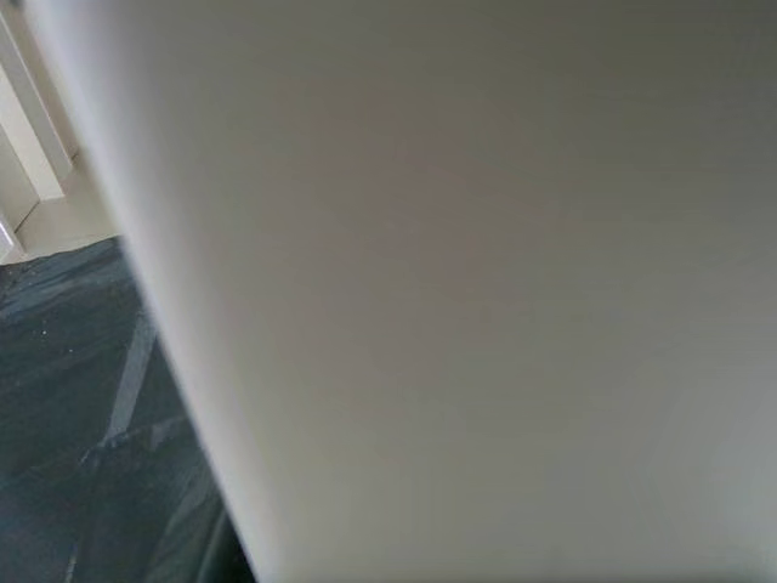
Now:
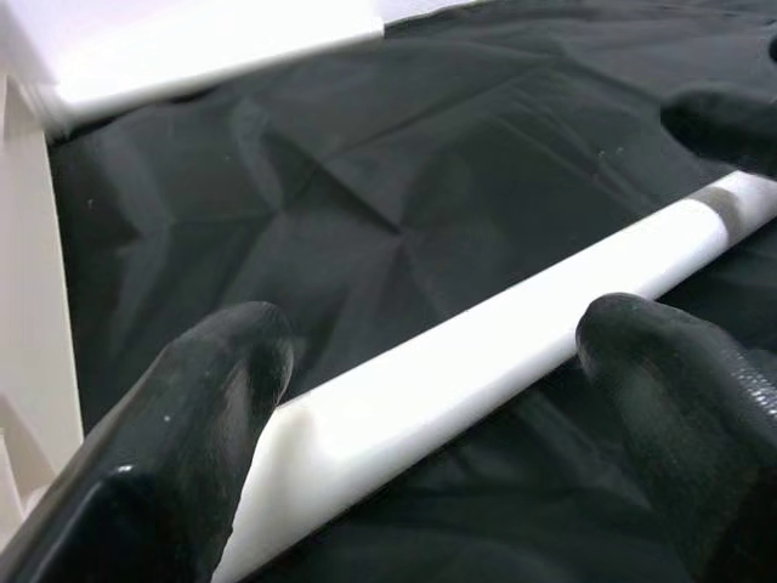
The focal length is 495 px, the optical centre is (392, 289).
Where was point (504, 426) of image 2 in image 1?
out of view
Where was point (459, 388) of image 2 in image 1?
out of view
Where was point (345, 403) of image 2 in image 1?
out of view
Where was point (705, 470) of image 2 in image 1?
on the gripper
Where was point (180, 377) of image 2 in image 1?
on the gripper
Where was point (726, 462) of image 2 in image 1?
on the gripper
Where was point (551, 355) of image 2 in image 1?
out of view
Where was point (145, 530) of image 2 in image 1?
on the gripper
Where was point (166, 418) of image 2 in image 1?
on the gripper
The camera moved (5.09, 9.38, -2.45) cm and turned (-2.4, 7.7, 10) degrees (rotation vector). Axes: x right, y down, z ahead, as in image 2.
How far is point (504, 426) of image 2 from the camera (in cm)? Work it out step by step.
In image 1: out of view, so can't triangulate
Depth by eye ≈ 17.3 cm
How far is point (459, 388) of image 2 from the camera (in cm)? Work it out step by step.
In image 1: out of view, so can't triangulate
Depth by eye ≈ 14.9 cm
